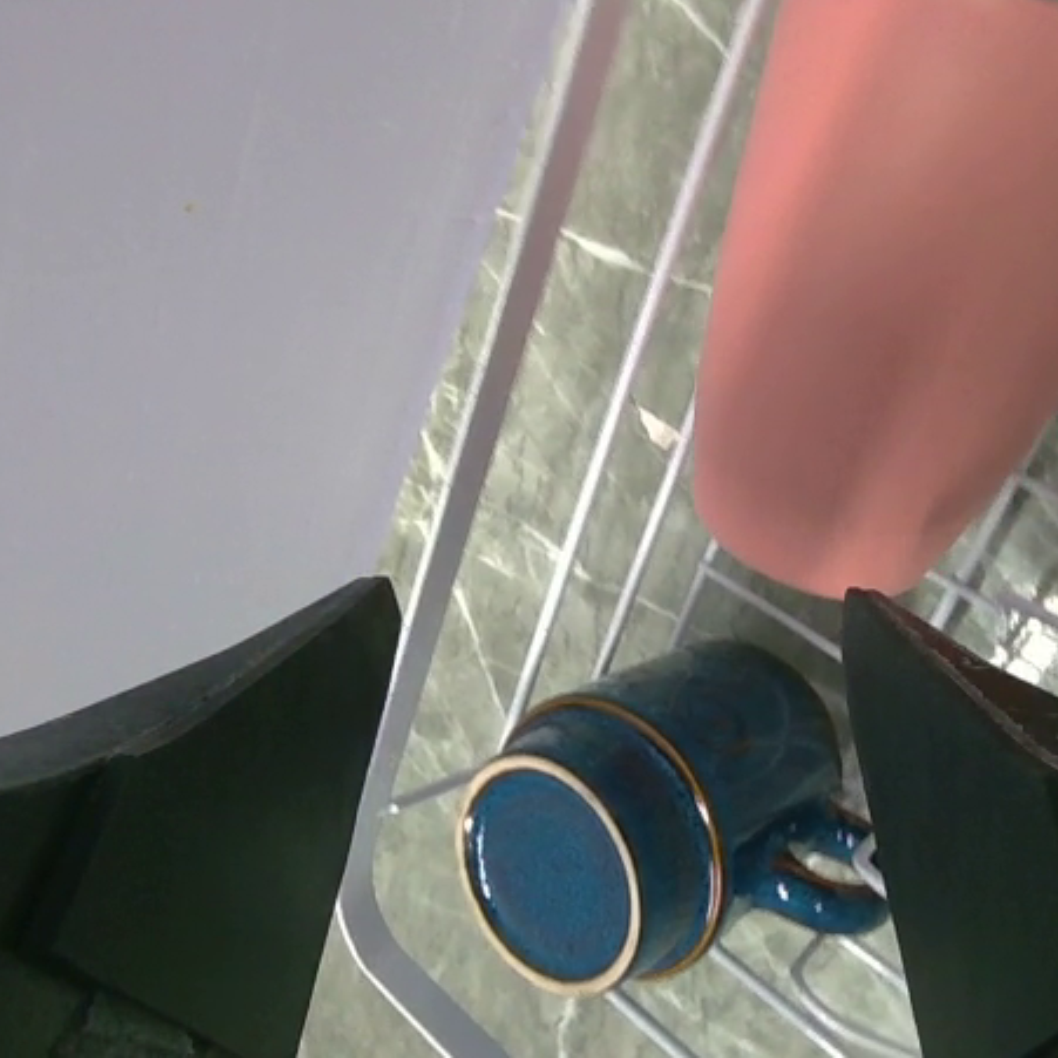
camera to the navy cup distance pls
About 17.8 cm.
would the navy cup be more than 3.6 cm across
Yes.
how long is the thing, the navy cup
About 9.3 cm.
